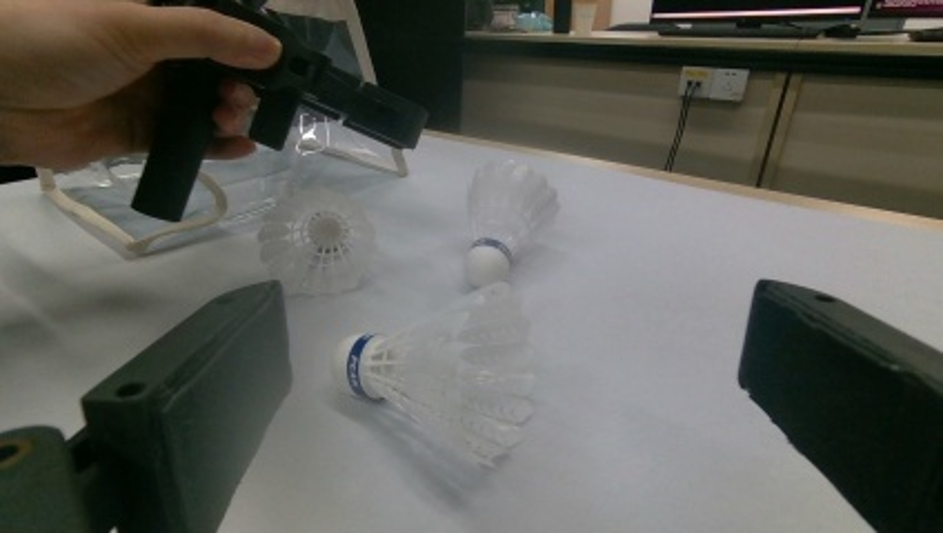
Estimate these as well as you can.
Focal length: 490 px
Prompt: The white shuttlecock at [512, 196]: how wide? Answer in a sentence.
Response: The white shuttlecock at [512, 196] measures 50 mm across.

